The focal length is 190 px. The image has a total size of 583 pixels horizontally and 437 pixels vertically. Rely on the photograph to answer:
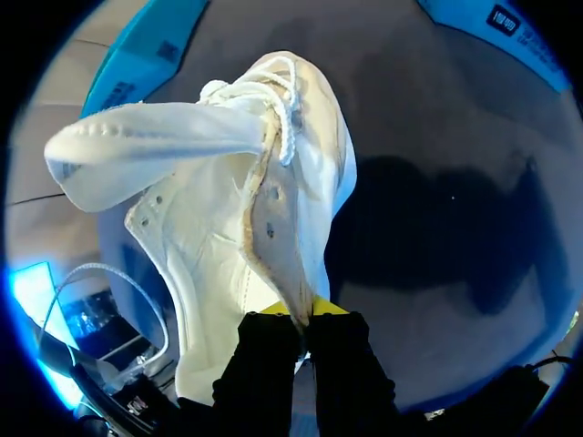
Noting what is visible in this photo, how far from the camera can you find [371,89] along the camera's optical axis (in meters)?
0.142

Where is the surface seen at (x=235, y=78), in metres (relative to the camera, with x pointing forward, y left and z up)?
(0.175, 0.085, 0.179)

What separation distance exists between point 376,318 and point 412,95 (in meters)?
0.228

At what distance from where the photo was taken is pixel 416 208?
0.150 metres

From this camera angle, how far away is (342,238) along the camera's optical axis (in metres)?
0.172

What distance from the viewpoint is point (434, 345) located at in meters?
0.158

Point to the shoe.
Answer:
(229, 237)

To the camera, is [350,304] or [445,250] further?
[350,304]

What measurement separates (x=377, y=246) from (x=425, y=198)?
63 millimetres

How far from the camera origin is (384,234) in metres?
0.161

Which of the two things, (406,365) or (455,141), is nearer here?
(455,141)

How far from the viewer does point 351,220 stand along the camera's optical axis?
0.168 meters

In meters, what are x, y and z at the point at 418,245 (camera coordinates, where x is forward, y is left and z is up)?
(0.154, -0.105, -0.020)

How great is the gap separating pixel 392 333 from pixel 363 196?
153mm

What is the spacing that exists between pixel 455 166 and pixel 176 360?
67.1cm

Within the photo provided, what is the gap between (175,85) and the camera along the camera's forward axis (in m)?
0.203

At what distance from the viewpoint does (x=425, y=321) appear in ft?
0.521

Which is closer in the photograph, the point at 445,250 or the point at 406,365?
the point at 445,250
